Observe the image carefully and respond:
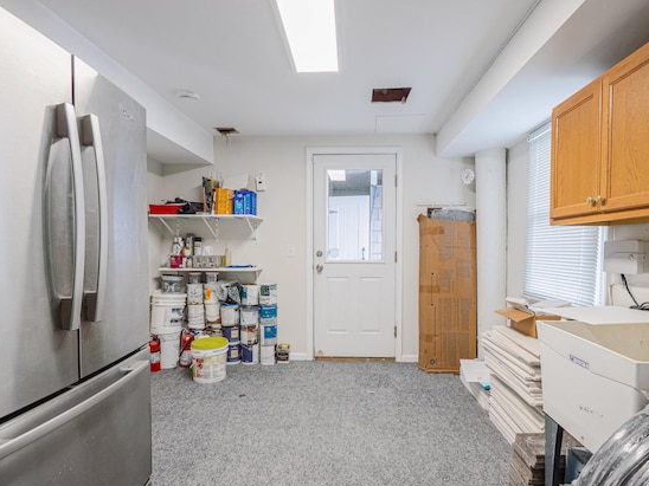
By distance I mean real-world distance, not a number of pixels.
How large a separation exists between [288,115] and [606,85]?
2224 millimetres

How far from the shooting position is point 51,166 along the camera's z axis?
3.46ft

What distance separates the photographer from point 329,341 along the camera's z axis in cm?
344

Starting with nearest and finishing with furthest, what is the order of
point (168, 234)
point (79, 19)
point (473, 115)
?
point (79, 19)
point (473, 115)
point (168, 234)

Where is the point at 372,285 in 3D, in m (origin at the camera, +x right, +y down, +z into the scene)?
(0.52, 0.46, 3.40)

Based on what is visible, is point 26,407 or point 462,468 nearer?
point 26,407

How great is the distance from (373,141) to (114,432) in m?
3.09

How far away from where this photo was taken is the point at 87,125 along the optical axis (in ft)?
3.79

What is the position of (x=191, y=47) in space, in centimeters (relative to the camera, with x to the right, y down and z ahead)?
(-78, -115, 191)

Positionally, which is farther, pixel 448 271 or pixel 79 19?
pixel 448 271

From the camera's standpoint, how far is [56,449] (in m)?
1.07

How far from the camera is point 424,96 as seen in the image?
247 cm

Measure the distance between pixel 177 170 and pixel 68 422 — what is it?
2.95 meters

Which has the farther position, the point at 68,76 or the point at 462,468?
the point at 462,468

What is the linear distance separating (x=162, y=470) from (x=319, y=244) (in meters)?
2.23

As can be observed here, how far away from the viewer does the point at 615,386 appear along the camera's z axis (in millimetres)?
987

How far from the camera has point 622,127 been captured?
124cm

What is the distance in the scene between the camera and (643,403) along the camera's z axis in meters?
0.92

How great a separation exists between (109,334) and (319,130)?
258 centimetres

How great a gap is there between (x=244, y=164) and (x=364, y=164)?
4.23ft

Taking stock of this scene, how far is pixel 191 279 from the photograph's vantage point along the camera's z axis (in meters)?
3.46

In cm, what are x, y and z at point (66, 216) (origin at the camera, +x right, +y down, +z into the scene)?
(-85, -9, 109)

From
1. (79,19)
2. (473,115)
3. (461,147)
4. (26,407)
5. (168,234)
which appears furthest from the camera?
(168,234)
